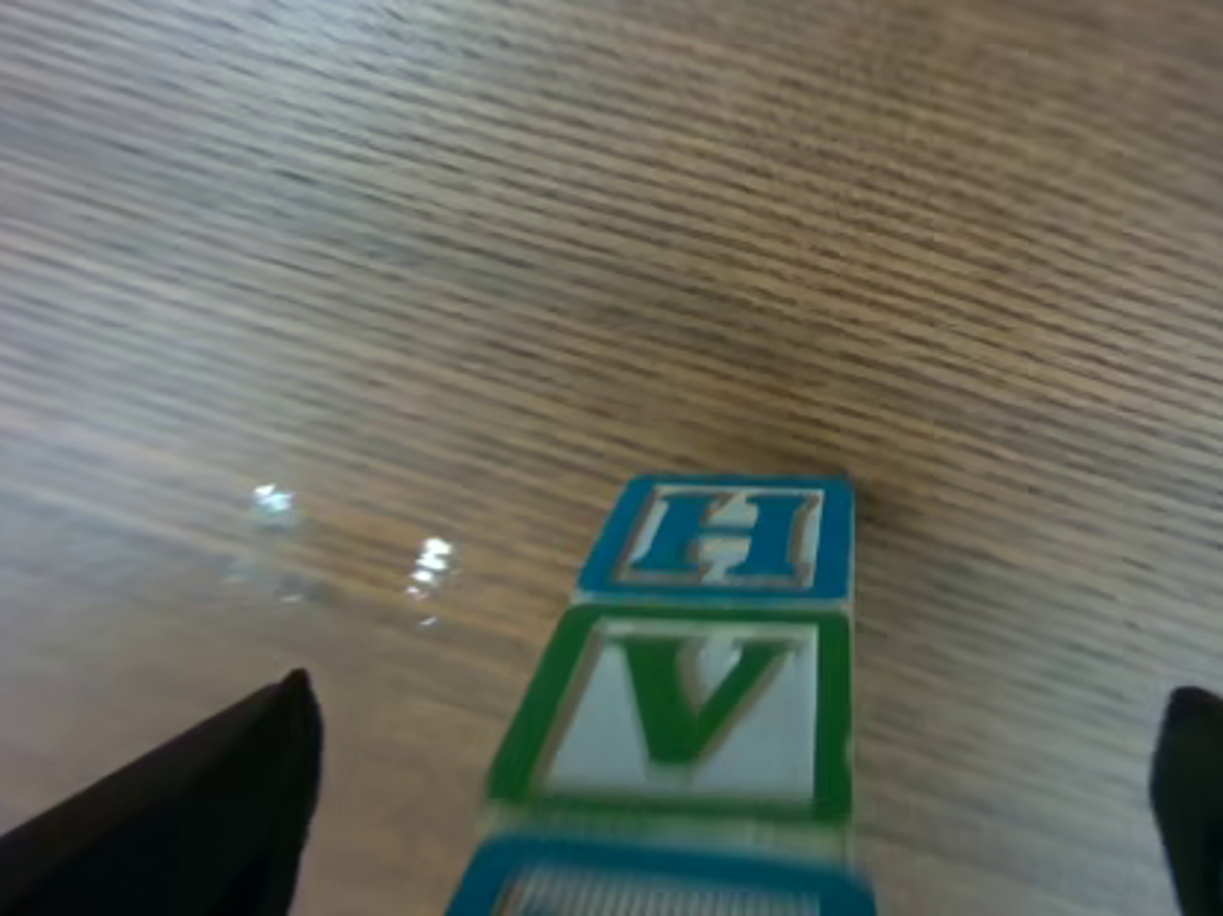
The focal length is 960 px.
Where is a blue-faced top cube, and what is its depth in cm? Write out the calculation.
Position in the image: (717, 537)
Edges: (600, 536), (851, 541)
Apparent span = √((851 - 600)² + (541 - 536)²) = 251 px
Actual span ≈ 2.9 cm
Distance from the camera = focal length × actual span / apparent span = 960 × 2.9 / 251 = 11.1 cm
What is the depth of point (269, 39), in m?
0.114
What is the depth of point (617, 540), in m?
0.111
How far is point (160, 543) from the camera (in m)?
0.141
